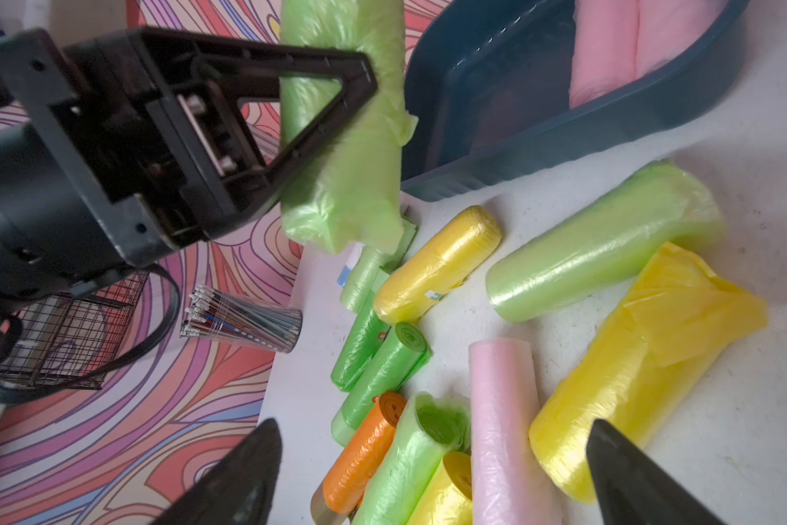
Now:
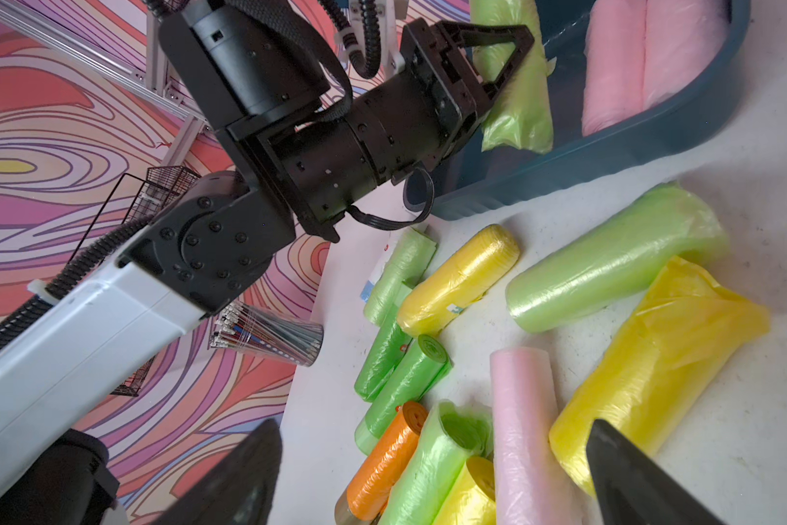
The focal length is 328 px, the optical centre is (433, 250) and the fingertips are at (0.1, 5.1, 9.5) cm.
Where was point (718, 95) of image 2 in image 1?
[718, 62]
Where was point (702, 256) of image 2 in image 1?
[696, 242]
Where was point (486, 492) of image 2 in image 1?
[463, 490]
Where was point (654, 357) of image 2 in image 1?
[642, 352]
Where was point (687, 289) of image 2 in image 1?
[680, 278]
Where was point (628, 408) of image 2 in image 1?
[613, 407]
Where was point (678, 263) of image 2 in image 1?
[670, 250]
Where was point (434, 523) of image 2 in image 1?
[409, 521]
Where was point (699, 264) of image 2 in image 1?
[693, 251]
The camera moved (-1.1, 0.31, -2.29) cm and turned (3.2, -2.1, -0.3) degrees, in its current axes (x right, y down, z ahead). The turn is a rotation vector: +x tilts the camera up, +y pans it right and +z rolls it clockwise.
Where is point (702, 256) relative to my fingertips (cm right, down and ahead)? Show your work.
Same point in image 1: (696, 242)
Lens distortion: small
With the camera's turn undone = (696, 242) rotated by (-3.2, 2.1, 0.3) degrees = (716, 262)
Parallax in x = 716 − 702 = 14 px
Pixels from centre = 716 − 433 = 283 px
Depth = (focal length × move right − pixels from centre × move ahead) / parallax = (328 × (-1.1) − 283 × (-2.29)) / 14 = (-360.8 − (-648.07)) / 14 = 287.27 / 14 = 20.5 cm
Right of the camera = (x − centre x) × depth / focal length = (702 − 433) × 20.5 / 328 = 16.8 cm
Down from the camera = (y − centre y) × depth / focal length = (256 − 250) × 20.5 / 328 = 0.4 cm
From the fingertips = (right, down, depth) − fingertips = (16.8, 0.4, 20.5) − (0.1, 5.1, 9.5) = (16.7, -4.7, 11.0) cm
Between the fingers? no
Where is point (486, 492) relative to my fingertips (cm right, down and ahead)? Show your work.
Same point in image 1: (463, 490)
Lens distortion: small
With the camera's turn undone = (463, 490) rotated by (-3.2, 2.1, 0.3) degrees = (475, 521)
Parallax in y = 521 − 492 = 29 px
Pixels from centre = 521 − 250 = 271 px
Depth = (focal length × move down − pixels from centre × move ahead) / parallax = (328 × 0.31 − 271 × (-2.29)) / 29 = (101.68 − (-620.59)) / 29 = 722.27 / 29 = 24.9 cm
Right of the camera ≈ 4.1 cm
Down from the camera ≈ 17.1 cm
From the fingertips = (right, down, depth) − fingertips = (4.1, 17.1, 24.9) − (0.1, 5.1, 9.5) = (4.0, 12.0, 15.4) cm
Between the fingers? no
